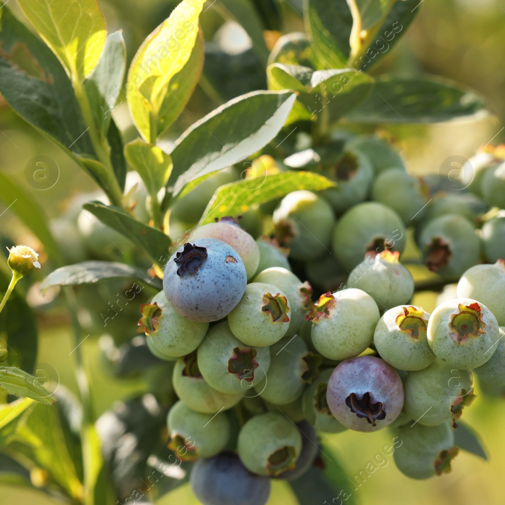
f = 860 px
How far into the scene is the green unripe blueberry at [231, 362], counting from the camera (cm)?
=> 13.0 centimeters.
Which one is closer up, the green leaf at [419, 101] or the ripe blue blueberry at [205, 279]?
=> The ripe blue blueberry is closest.
Planning a pinch grasp on the ripe blue blueberry at [205, 279]: how wide is it (cm)?
=> I'd say 1.5 centimeters.
what's the real distance the green unripe blueberry at [231, 362] to the ripe blue blueberry at [205, 279]
In cm, please.
=> Looks like 1.4 centimeters.
How wide should I open the fingers to get around the green unripe blueberry at [231, 362] (cm)?
=> That'd be about 1.1 centimeters.
